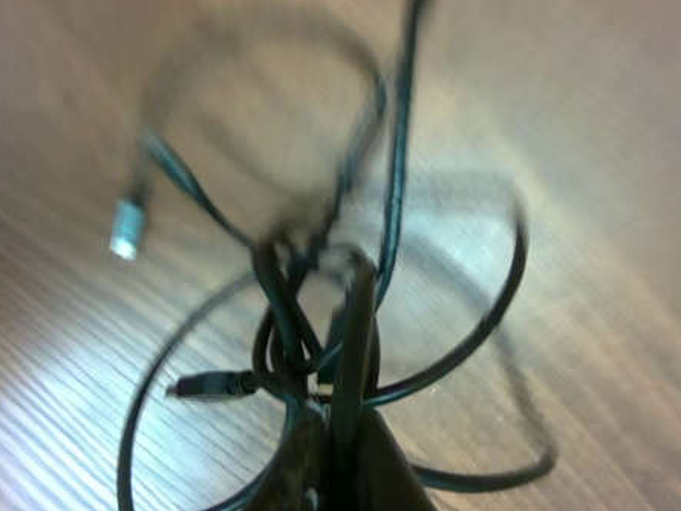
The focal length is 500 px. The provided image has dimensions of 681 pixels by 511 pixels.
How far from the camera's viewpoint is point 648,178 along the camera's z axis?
289 millimetres

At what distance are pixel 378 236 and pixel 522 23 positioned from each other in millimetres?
150

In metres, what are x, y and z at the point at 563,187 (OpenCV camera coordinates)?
(0.132, -0.040, 0.288)

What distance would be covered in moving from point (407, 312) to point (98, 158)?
0.645 ft

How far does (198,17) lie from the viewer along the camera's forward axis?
0.28m

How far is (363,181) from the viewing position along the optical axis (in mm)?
285

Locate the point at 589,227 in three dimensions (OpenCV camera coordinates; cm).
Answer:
(14.8, -1.7, 28.9)

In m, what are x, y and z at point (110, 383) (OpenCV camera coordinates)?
(-0.131, 0.073, 0.286)

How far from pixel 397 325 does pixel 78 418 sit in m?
0.19

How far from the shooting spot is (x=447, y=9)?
0.28m

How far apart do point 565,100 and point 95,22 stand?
0.897ft

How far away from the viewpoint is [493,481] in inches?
11.48

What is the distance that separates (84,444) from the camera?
286 millimetres

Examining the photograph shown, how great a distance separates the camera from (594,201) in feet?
0.95

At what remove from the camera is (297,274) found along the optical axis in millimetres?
285

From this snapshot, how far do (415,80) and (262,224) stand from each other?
0.12 m

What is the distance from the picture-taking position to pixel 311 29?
282 mm

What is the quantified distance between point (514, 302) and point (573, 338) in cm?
4.2
